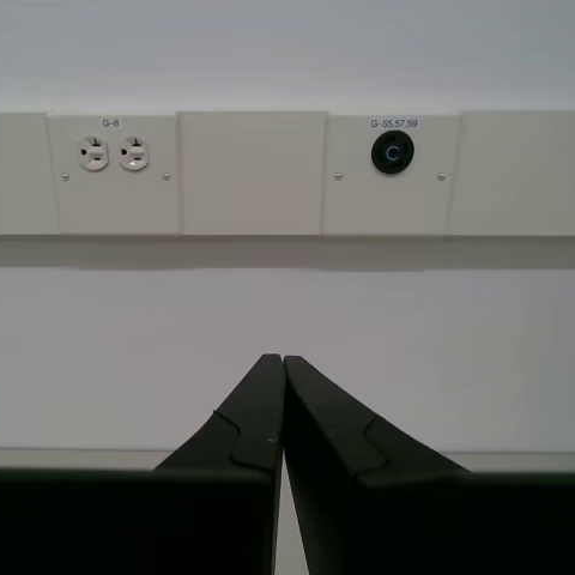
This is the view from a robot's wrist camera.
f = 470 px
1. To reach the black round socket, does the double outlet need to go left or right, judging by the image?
right
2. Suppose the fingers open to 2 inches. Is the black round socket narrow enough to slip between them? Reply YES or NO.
YES
